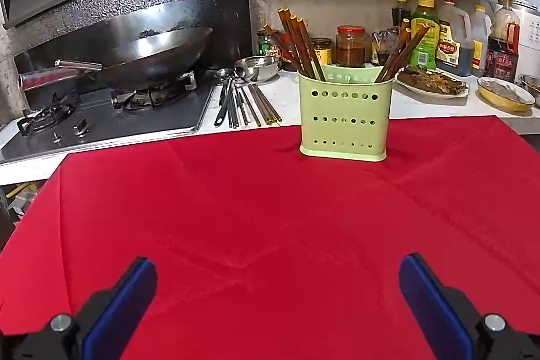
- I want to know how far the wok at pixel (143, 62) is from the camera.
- 56 centimeters
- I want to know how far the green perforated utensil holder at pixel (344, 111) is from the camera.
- 43 centimeters
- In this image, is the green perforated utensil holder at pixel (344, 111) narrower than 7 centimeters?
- no
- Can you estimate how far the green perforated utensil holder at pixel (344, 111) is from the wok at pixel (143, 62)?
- 43 centimeters
